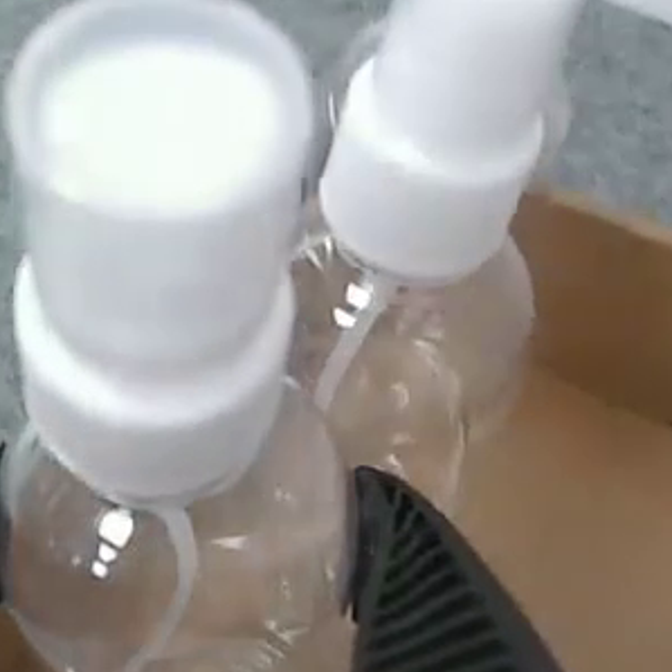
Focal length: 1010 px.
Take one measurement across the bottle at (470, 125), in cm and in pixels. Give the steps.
Actual size: about 2.6 cm
Edge pixels: (342, 105), (542, 137)
Size in pixels = sqrt((542 - 342)^2 + (137 - 105)^2) = 203 px
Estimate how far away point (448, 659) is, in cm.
9.3
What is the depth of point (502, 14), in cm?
11.0
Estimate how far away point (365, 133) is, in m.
0.131
